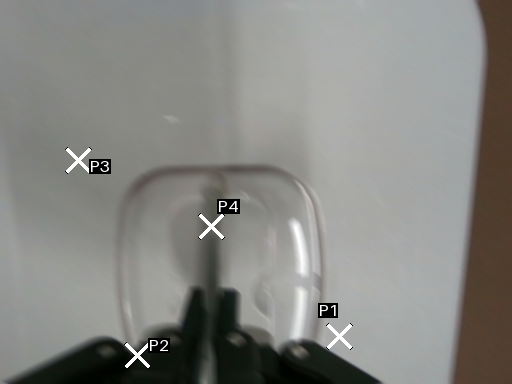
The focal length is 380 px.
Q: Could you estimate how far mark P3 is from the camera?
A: 0.171 m
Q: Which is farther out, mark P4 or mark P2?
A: mark P4
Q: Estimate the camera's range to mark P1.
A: 0.193 m
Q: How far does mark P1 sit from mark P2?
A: 0.112 m
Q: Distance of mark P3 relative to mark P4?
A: 0.071 m
